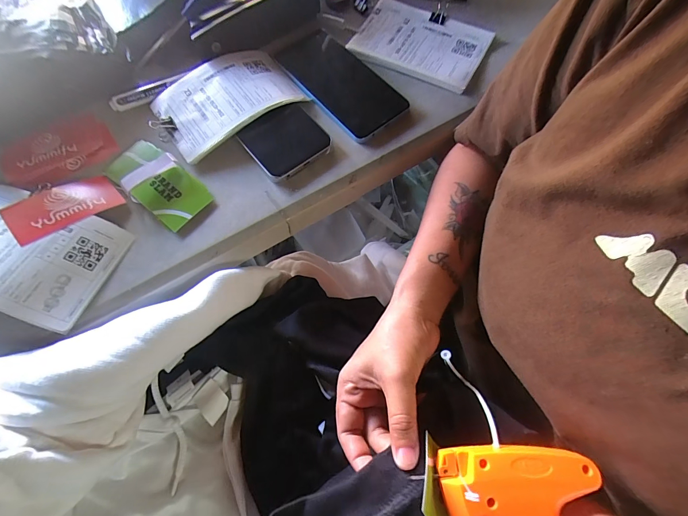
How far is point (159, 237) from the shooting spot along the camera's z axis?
308mm

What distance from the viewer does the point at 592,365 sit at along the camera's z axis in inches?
7.69

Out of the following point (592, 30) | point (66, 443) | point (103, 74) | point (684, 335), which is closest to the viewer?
point (684, 335)

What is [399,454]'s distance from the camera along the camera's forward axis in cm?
22.5

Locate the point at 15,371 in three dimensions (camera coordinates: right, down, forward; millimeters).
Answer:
(-252, 87, 249)

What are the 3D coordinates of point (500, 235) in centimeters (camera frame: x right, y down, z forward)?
(12.1, -1.8, 25.1)

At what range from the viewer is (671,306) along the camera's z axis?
164 mm

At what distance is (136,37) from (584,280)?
498 millimetres

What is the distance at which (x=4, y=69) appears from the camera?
0.983ft

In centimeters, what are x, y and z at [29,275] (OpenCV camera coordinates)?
(-26.0, 1.4, 26.8)

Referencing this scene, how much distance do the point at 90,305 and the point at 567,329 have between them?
0.375 metres

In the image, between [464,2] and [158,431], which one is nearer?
[158,431]

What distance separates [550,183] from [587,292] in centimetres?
6.9

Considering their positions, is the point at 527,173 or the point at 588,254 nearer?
the point at 588,254

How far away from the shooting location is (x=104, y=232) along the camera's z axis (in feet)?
0.981

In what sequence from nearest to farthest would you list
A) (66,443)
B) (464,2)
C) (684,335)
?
1. (684,335)
2. (66,443)
3. (464,2)

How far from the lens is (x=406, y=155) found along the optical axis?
1.145 ft

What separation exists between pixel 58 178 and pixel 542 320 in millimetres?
459

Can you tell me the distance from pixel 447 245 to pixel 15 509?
406mm

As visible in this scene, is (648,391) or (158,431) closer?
(648,391)

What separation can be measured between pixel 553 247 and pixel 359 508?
22.0 cm

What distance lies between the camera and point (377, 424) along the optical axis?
262 mm

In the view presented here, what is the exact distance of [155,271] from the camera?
0.972ft
